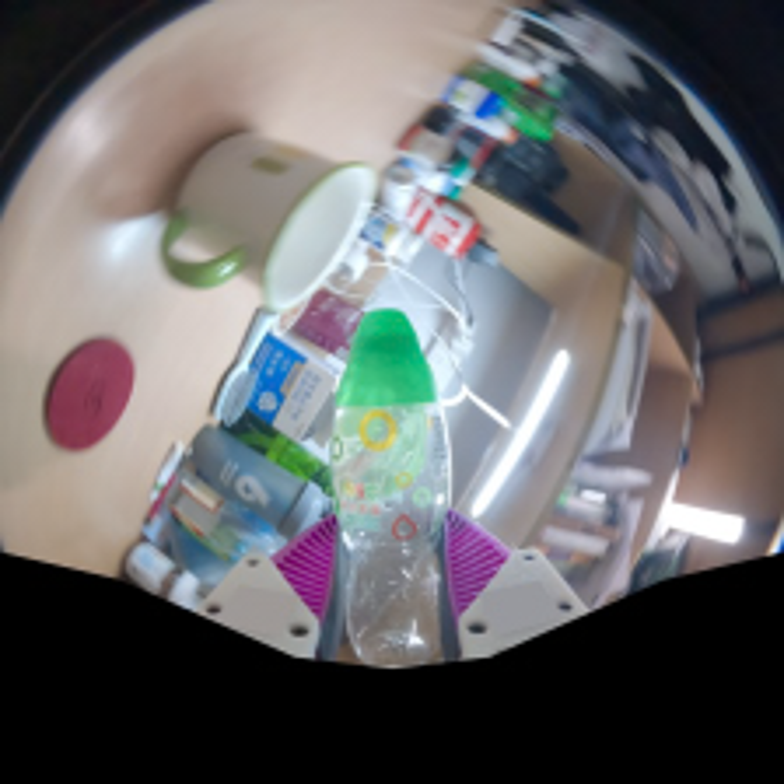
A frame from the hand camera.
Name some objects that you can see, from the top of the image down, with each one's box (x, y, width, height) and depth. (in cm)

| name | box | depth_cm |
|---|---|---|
| white mug | [161, 133, 217, 179] | 10.6 |
| red and white box | [406, 189, 77, 70] | 52.6 |
| blue and white box | [248, 336, 88, 105] | 42.8 |
| gray bottle | [192, 424, 140, 115] | 35.7 |

